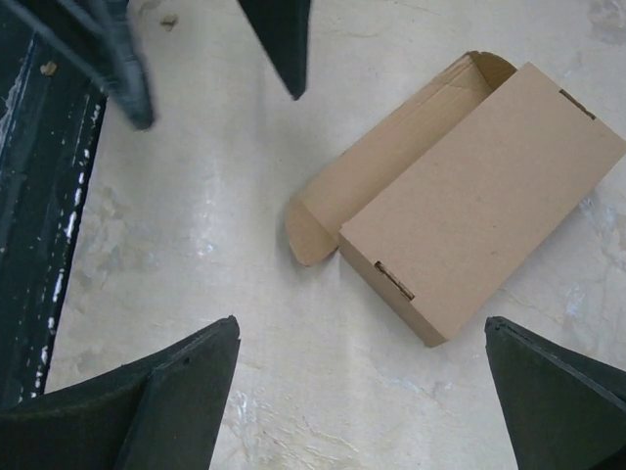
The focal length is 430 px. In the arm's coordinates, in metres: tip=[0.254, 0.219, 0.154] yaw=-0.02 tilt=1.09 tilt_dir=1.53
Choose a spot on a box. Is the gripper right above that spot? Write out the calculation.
Box: at (438, 201)
Where the gripper would land: (355, 338)
Error right in the image ≈ 0.049 m
Error up in the image ≈ 0.081 m
Image right, in the arm's axes = (cos(yaw), sin(yaw)) = (cos(-0.02), sin(-0.02)) = (1.000, -0.020)
Image up, in the arm's axes = (-sin(yaw), cos(yaw)) = (0.020, 1.000)
Move = error right × image right + error up × image up = 0.049 × (1.000, -0.020) + 0.081 × (0.020, 1.000) = (0.051, 0.080) m
Target = tip + move = (0.254, 0.219) + (0.051, 0.080) = (0.305, 0.299) m
Distance to move = √(0.051² + 0.080²) = 0.095 m
Lined up (within 0.02 m)? 0.095 ≥ 0.02, so no
